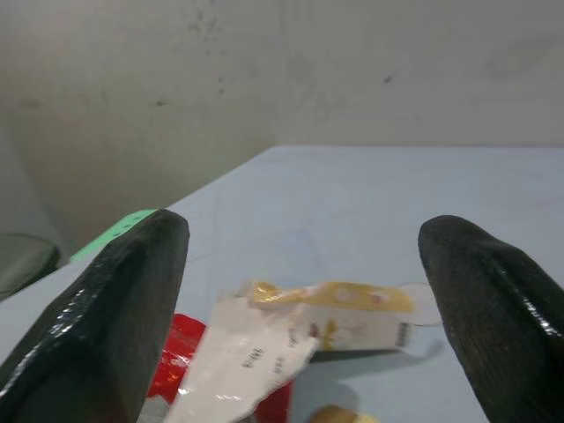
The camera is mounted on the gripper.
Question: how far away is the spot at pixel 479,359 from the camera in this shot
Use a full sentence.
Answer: From where the picture was taken, the spot at pixel 479,359 is about 7.3 cm away.

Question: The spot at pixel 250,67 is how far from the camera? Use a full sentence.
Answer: The spot at pixel 250,67 appears at a camera distance of 77.5 cm.

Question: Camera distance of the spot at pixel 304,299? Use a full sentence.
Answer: The distance from the camera to the spot at pixel 304,299 is 22.5 cm.

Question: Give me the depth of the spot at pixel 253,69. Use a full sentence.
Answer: The depth of the spot at pixel 253,69 is 77.4 cm.

